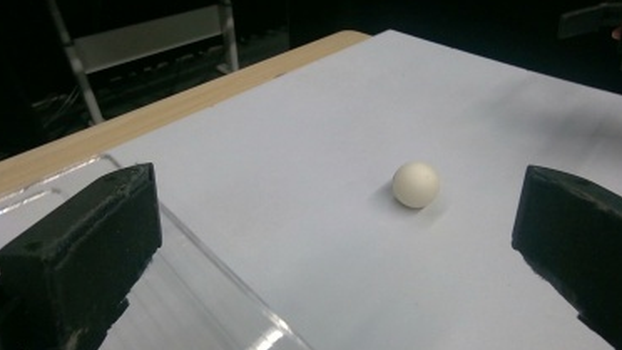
the white ball at x=415, y=180_width: 3.8 cm
distance from camera to the white ball at x=415, y=180: 30.8 cm
